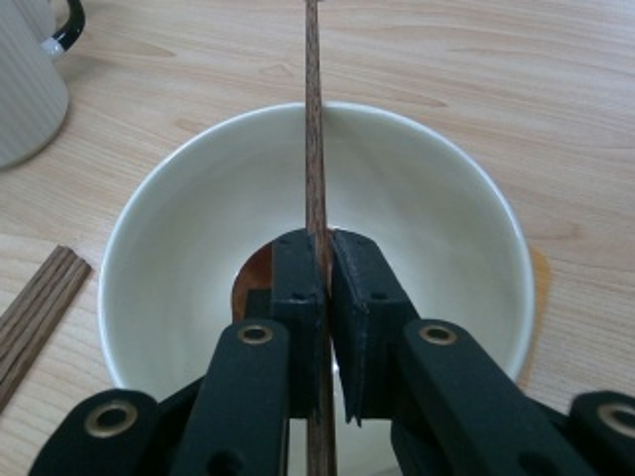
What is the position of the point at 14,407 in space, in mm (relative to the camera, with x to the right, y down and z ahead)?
(-127, 71, 170)

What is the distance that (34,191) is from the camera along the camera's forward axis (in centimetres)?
22.7

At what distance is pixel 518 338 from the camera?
0.108 m

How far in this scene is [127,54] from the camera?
11.14 inches

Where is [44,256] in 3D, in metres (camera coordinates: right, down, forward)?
(-0.137, 0.010, 0.206)

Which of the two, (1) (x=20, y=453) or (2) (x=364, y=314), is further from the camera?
(1) (x=20, y=453)

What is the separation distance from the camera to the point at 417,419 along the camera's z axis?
70mm

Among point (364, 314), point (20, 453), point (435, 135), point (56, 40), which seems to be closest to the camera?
point (364, 314)

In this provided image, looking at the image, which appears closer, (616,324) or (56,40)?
(616,324)

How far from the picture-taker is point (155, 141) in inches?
9.47

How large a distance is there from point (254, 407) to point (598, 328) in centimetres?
17.1

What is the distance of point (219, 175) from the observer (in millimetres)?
156

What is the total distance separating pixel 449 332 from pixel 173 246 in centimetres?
10.7

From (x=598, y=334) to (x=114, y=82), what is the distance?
0.294 metres

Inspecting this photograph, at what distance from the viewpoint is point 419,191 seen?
15.4cm

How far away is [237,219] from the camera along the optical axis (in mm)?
170

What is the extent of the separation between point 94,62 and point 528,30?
279mm
